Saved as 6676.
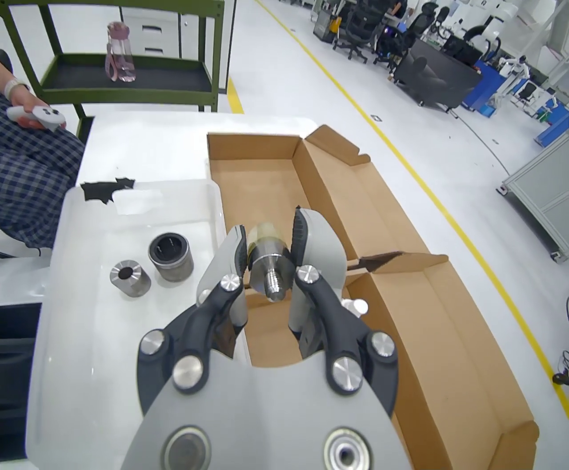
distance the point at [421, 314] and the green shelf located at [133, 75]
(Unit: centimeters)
131.3
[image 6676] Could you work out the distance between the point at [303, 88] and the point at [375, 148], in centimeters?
108.3
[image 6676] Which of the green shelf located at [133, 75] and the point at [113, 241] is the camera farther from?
green shelf located at [133, 75]
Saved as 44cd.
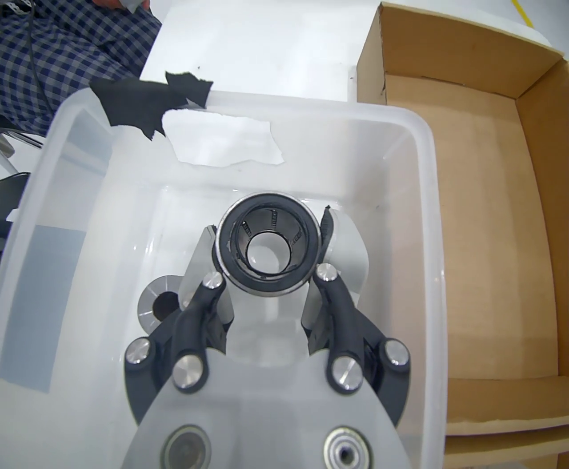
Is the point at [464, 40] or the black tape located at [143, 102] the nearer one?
black tape located at [143, 102]
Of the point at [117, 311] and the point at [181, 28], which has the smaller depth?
point at [117, 311]
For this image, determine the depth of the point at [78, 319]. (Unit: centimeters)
15.4
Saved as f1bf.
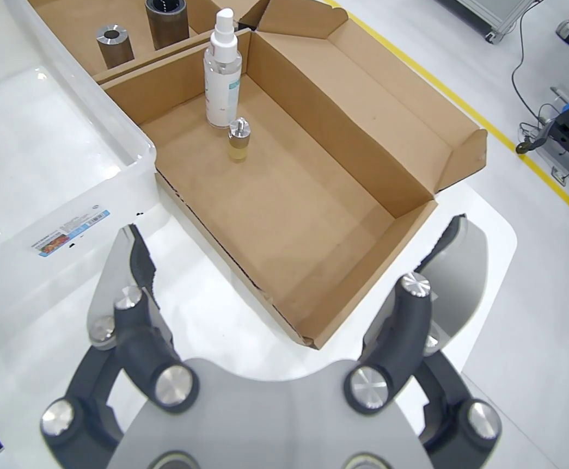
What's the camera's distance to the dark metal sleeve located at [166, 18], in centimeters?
29.9
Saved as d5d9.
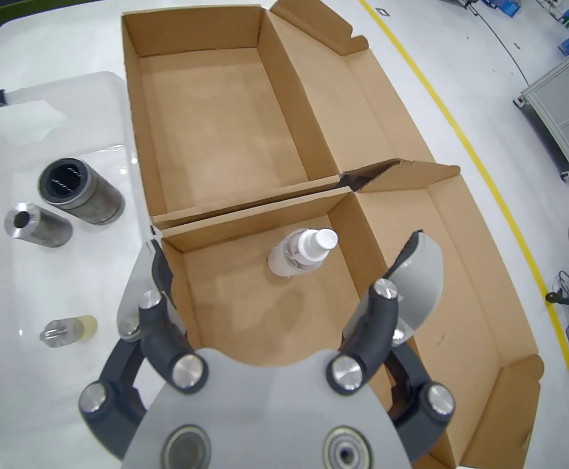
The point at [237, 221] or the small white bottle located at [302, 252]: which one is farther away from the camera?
point at [237, 221]
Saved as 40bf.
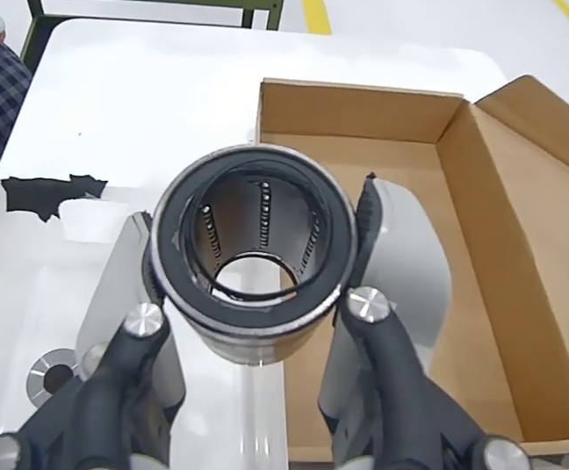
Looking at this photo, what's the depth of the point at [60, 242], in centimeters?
32.1
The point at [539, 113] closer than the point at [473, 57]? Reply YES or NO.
YES
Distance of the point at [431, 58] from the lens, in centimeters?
56.9
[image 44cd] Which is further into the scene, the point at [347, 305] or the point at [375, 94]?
point at [375, 94]
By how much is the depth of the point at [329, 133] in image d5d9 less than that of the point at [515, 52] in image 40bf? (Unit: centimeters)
156.6
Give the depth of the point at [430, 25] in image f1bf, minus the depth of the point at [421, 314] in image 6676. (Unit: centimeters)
159.7
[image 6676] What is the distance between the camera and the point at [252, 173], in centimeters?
49.4
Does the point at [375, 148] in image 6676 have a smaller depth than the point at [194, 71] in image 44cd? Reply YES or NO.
NO
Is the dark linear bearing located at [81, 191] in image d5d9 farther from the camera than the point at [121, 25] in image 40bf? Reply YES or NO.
NO
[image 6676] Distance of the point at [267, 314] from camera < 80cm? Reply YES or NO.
YES
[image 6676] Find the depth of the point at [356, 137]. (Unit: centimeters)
198.3
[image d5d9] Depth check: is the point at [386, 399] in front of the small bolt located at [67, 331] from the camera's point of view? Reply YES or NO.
NO
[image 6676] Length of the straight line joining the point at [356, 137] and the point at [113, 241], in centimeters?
211.8
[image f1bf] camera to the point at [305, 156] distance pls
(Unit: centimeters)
35.9
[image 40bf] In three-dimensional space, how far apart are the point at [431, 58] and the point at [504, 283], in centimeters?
35.4
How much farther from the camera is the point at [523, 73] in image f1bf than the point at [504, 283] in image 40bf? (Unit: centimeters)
163.0
